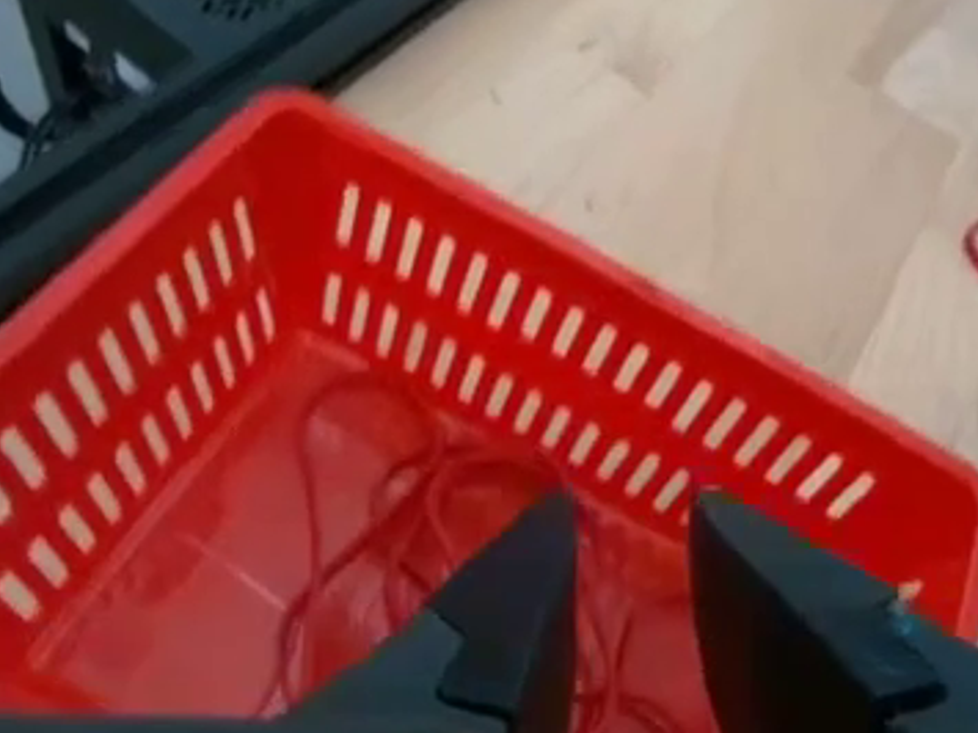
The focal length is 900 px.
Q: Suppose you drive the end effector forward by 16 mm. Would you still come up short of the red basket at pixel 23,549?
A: Yes.
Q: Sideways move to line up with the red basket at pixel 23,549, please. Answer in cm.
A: Left 9.7 cm.
